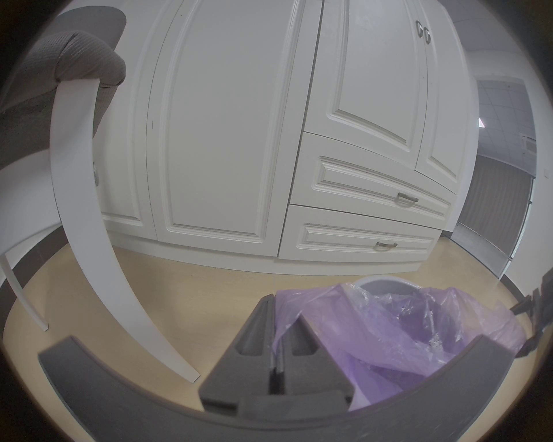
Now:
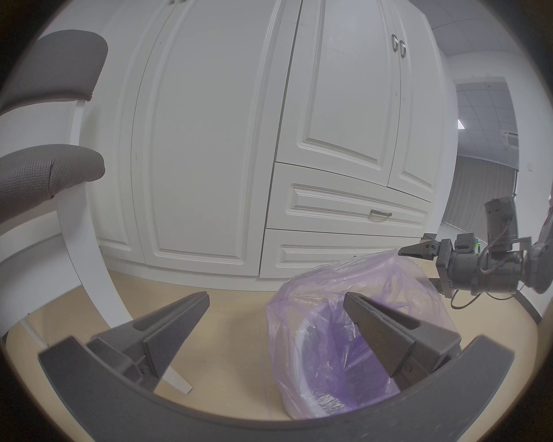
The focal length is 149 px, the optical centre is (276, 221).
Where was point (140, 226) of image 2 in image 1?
[153, 199]
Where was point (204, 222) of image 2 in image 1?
[222, 194]
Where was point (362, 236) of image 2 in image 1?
[387, 221]
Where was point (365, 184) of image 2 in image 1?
[393, 165]
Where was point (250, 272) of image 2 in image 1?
[268, 253]
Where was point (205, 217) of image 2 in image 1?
[224, 188]
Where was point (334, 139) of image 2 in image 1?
[364, 114]
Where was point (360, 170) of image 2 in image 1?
[389, 149]
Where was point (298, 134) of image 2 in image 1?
[327, 105]
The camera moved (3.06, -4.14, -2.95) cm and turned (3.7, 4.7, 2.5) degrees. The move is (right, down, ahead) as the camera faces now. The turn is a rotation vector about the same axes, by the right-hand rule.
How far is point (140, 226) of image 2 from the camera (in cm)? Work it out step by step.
Same point in image 1: (153, 199)
Lens distortion: too large to triangulate
Estimated depth ≈ 35.7 cm
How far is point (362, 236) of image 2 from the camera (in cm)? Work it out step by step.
Same point in image 1: (387, 221)
Lens distortion: too large to triangulate
Estimated depth ≈ 49.2 cm
